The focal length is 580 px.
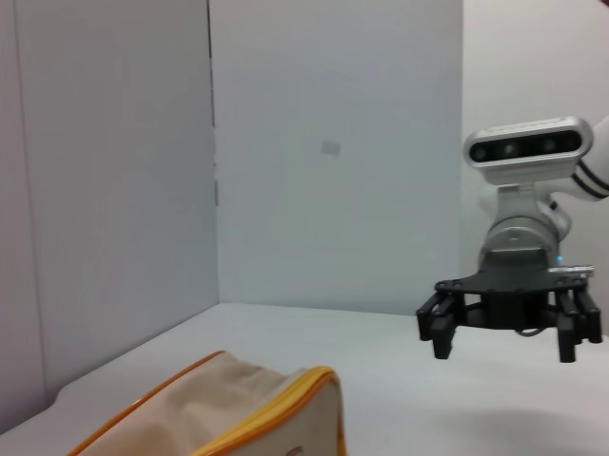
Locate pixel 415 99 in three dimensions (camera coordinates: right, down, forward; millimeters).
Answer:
(188, -212, 936)

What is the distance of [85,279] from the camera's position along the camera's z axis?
699 mm

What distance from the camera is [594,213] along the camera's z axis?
1411mm

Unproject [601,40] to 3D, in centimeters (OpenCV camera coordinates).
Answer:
(75.9, -47.8, 146.1)

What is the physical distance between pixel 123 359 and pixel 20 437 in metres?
0.213

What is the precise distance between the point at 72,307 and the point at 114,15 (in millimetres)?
360

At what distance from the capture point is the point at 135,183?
0.781 metres

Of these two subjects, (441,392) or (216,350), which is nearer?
(441,392)

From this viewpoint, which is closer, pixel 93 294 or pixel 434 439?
pixel 434 439

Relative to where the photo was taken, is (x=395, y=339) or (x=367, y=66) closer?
(x=395, y=339)

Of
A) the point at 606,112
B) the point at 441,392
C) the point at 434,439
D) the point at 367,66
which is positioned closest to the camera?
the point at 434,439

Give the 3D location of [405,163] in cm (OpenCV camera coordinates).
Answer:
(17.7, -11.0, 95.2)

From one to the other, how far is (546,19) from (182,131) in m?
1.070

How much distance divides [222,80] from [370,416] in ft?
2.013

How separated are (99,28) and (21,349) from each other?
0.379 meters

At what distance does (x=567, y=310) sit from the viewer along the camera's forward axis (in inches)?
15.89

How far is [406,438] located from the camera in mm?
533

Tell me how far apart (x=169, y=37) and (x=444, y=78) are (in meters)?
0.424

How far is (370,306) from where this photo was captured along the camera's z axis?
0.994m

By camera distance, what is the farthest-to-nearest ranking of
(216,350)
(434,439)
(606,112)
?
(606,112), (216,350), (434,439)

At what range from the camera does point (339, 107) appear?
37.68 inches

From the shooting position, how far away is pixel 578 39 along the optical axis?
146.7 cm

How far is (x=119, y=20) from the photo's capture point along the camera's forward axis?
0.730m
